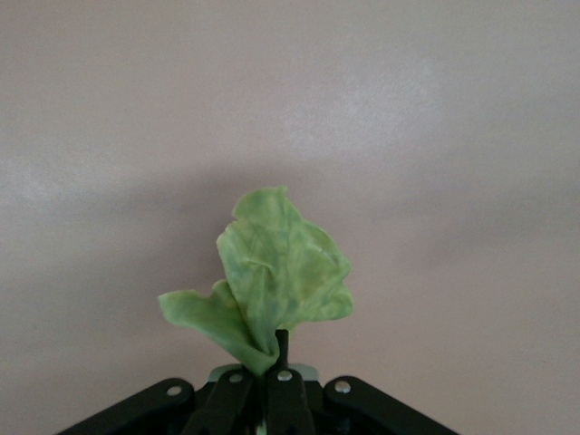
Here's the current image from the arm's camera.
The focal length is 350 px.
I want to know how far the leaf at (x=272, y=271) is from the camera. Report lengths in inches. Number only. 5.4
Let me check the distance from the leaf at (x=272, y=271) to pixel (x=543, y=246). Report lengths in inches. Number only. 12.4
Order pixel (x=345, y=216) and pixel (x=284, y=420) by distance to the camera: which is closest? pixel (x=284, y=420)
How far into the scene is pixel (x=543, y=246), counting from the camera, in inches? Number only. 13.1
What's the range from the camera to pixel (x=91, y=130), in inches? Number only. 12.3
